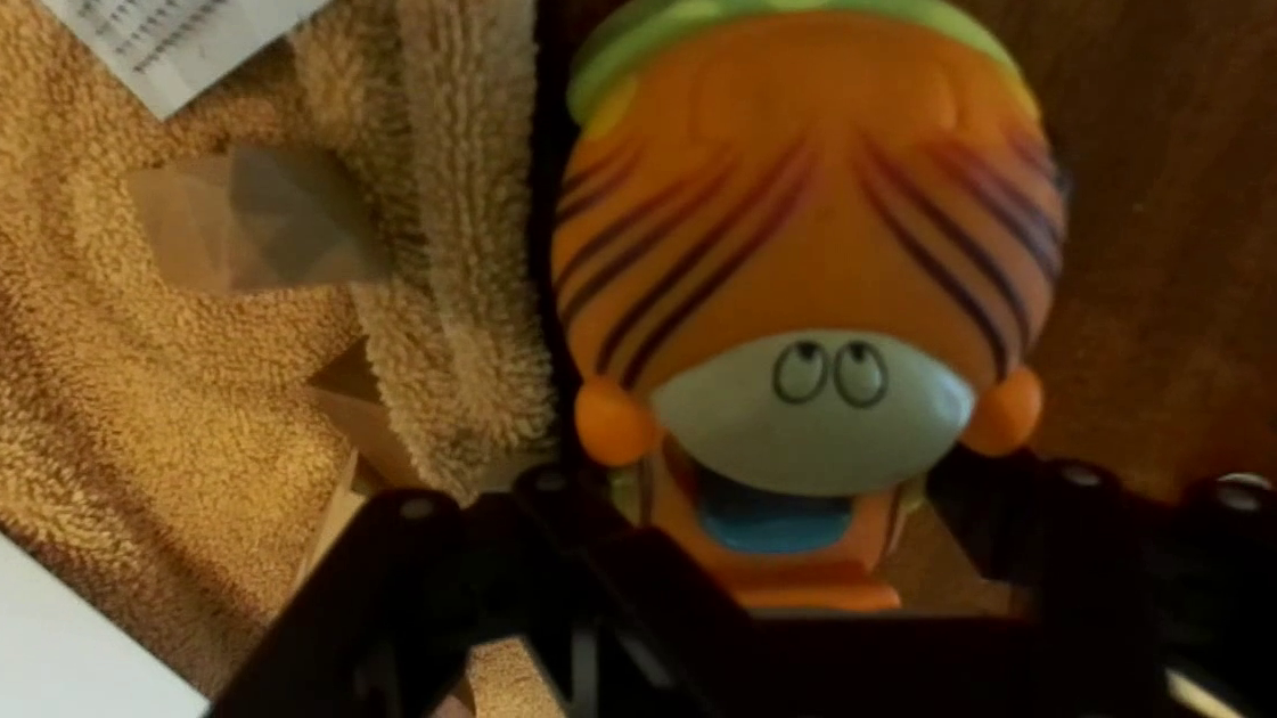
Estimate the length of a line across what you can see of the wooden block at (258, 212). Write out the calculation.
Real size ≈ 2.5 cm
Endpoints: (253, 146), (265, 289)
Apparent size = √((265 − 253)² + (289 − 146)²) = 144 px
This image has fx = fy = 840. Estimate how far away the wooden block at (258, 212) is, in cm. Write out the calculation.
Distance = focal length × real size / apparent size = 840 × 2.5 / 144 = 14.6 cm
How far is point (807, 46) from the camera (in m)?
0.113
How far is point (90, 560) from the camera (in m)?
0.198
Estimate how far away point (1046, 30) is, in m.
0.147
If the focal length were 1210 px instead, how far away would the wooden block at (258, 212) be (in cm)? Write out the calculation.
Distance = focal length × real size / apparent size = 1210 × 2.5 / 144 = 21.0 cm
